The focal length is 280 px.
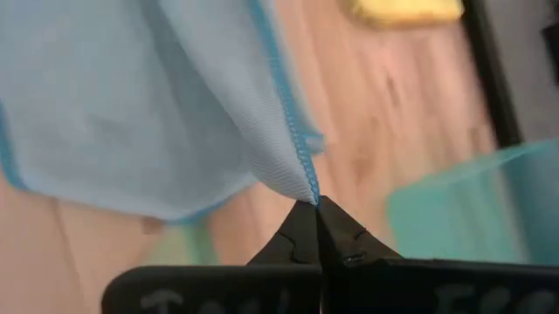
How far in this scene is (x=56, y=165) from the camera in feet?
0.59

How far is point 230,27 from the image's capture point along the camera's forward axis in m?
0.21

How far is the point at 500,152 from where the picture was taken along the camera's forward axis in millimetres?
349

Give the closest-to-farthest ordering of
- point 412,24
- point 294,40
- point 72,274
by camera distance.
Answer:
1. point 72,274
2. point 294,40
3. point 412,24

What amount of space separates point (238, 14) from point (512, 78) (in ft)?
1.17

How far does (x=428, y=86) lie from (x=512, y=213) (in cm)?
19.2

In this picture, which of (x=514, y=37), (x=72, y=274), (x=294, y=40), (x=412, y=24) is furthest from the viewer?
(x=514, y=37)

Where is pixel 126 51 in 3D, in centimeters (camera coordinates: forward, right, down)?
(20.4, -11.2, -7.8)

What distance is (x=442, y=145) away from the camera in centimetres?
31.5

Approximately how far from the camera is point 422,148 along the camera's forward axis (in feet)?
0.99

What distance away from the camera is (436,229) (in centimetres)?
29.5

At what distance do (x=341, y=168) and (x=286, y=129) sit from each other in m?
0.13

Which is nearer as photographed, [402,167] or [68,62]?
[68,62]

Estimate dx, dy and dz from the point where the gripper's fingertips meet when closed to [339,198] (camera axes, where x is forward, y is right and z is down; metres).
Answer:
(0.148, 0.043, 0.017)

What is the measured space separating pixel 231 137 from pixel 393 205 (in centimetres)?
17.1

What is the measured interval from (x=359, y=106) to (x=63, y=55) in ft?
0.79

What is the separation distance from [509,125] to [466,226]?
0.492 ft

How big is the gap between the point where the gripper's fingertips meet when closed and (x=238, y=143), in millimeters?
128

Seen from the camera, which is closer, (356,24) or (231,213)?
(231,213)

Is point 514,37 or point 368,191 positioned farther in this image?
point 514,37

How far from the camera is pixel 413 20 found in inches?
12.43

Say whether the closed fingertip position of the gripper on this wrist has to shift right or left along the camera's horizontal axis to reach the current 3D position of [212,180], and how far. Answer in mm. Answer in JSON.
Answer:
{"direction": "left", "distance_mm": 62}

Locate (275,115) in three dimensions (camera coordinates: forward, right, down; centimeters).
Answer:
(15.2, -0.3, -2.3)

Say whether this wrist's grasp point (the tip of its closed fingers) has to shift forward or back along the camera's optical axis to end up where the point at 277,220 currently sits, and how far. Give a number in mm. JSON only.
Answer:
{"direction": "forward", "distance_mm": 123}

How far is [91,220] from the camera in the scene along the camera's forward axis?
0.604 feet

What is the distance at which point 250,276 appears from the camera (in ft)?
0.12

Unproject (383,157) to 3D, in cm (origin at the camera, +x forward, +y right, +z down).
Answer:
(28.1, 10.2, -0.2)
